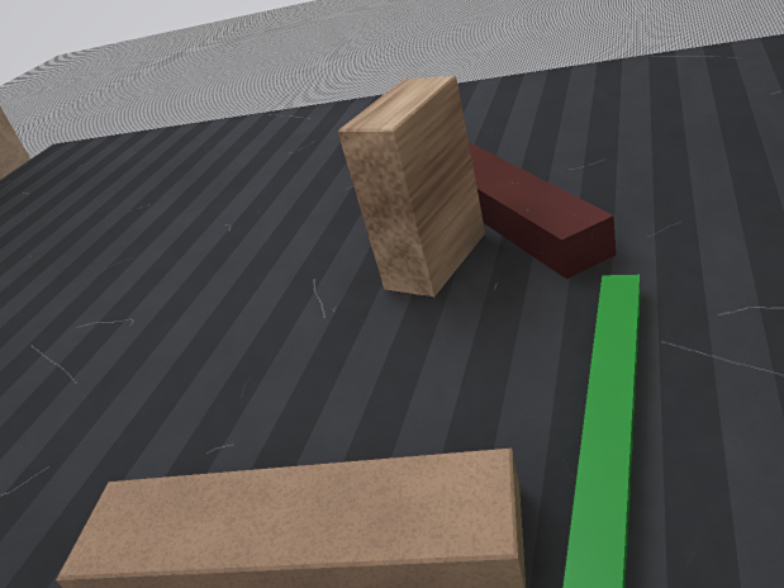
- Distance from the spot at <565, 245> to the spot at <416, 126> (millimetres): 75
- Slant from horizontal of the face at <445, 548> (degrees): 0
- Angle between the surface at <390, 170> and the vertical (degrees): 0
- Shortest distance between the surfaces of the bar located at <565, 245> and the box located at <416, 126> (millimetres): 5
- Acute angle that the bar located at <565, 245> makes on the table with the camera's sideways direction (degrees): 65
